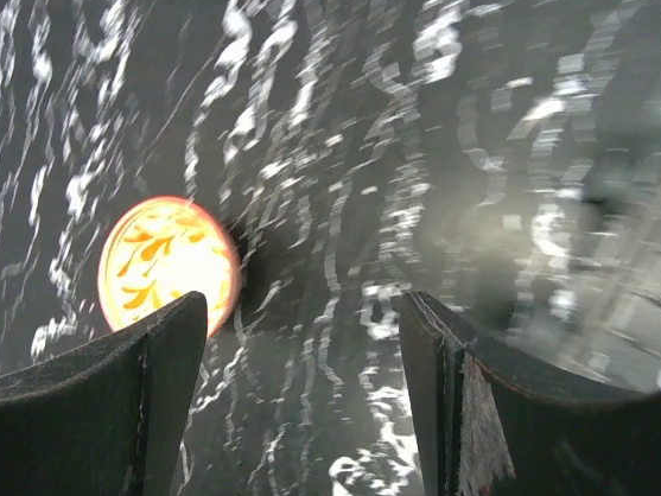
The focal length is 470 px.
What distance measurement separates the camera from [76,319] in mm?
435

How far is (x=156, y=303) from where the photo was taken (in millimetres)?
375

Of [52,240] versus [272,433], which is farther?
[52,240]

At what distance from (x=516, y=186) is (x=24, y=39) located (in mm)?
496

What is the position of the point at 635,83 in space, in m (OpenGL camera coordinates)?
(0.193, 0.104, -0.293)

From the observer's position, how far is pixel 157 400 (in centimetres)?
10.1

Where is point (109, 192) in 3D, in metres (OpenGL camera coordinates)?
(-0.203, 0.051, -0.427)

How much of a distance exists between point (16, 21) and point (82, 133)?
0.157 m

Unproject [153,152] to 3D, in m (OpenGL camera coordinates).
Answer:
(-0.157, 0.085, -0.412)

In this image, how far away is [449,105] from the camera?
330 millimetres

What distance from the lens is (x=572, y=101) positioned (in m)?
0.304

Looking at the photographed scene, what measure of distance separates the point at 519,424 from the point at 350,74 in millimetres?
331

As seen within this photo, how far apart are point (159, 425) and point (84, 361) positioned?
0.026 metres

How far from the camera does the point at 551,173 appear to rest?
1.007ft

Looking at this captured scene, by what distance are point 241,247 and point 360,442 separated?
17.6 centimetres

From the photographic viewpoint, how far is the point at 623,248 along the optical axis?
292mm

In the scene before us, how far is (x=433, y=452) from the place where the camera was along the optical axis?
0.108 m

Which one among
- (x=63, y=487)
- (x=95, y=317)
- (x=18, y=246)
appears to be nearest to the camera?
(x=63, y=487)

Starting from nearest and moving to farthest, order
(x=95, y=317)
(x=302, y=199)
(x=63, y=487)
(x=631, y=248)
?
(x=63, y=487), (x=631, y=248), (x=302, y=199), (x=95, y=317)

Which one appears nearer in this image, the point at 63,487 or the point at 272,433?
the point at 63,487

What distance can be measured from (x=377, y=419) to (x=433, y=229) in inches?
5.64

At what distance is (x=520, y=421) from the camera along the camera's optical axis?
0.063m
